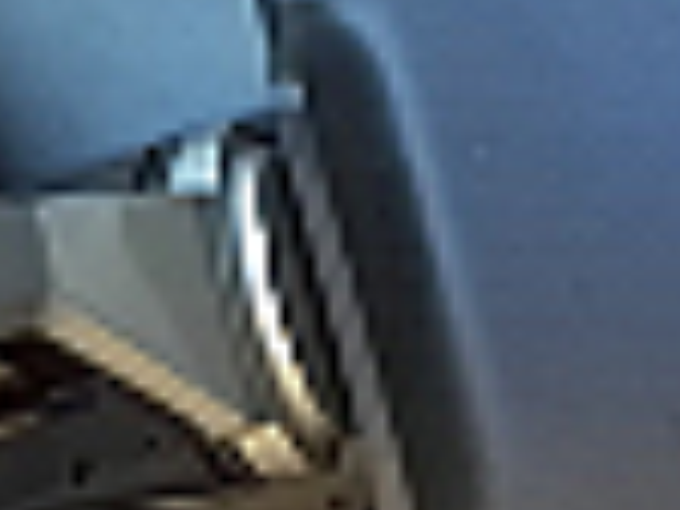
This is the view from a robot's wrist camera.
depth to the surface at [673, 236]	397 mm
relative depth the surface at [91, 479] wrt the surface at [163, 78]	-139 mm
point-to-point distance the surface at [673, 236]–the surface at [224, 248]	152 mm
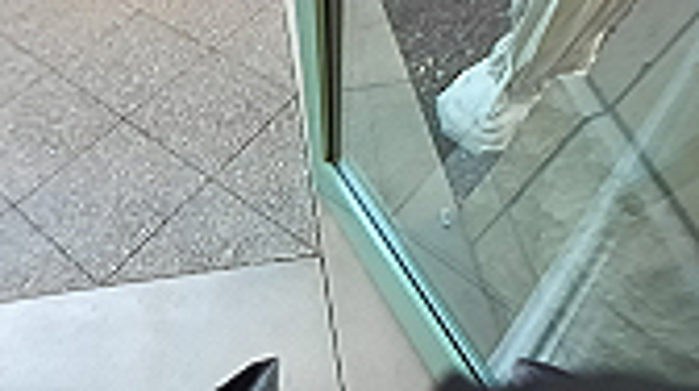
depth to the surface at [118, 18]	1636 mm
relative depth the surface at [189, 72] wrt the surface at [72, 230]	233 mm
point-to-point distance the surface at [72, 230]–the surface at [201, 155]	483 mm
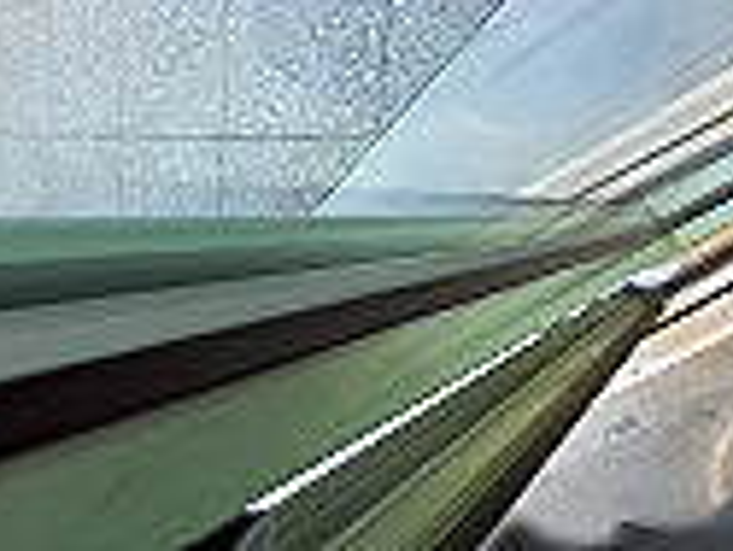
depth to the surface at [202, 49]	1261 mm
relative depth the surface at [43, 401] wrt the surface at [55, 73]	-1340 mm
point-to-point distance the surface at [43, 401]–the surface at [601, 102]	1017 mm
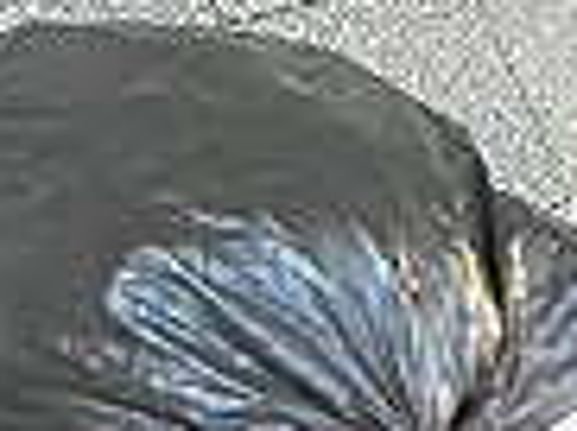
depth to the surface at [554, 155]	1177 mm
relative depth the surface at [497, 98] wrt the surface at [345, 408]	1033 mm
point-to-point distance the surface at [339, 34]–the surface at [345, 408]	1040 mm
